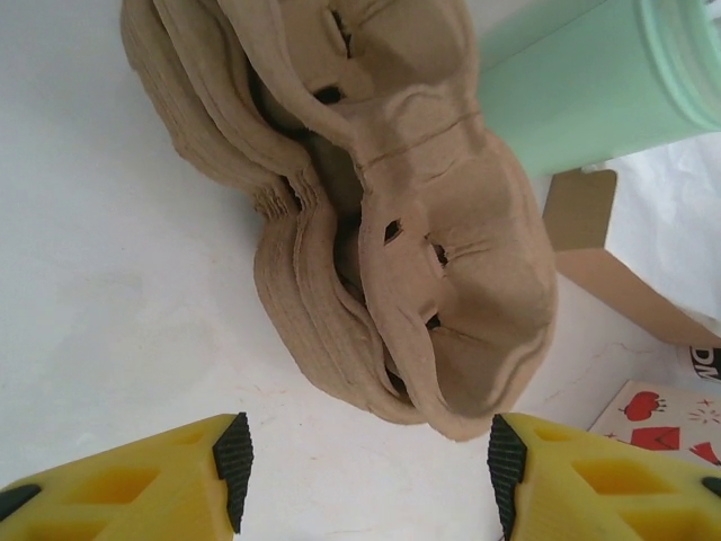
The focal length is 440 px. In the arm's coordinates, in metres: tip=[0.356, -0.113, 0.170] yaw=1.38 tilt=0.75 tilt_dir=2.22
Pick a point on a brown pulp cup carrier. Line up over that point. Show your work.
Brown pulp cup carrier: pixel (407, 275)
Going straight down, the gripper lands at: (210, 364)
Offset right in the image ≈ 0.071 m
Offset up in the image ≈ 0.041 m
Image right, in the arm's axes = (cos(yaw), sin(yaw)) = (cos(1.38), sin(1.38)) = (0.190, 0.982)
Image up, in the arm's axes = (-sin(yaw), cos(yaw)) = (-0.982, 0.190)
Move = offset right × image right + offset up × image up = 0.071 × (0.190, 0.982) + 0.041 × (-0.982, 0.190) = (-0.027, 0.078) m
Goal = tip + move = (0.356, -0.113) + (-0.027, 0.078) = (0.329, -0.035) m
Distance to move = √((-0.027)² + 0.078²) = 0.083 m
Lined up before the move (within 0.02 m)? 0.083 ≥ 0.02, so no
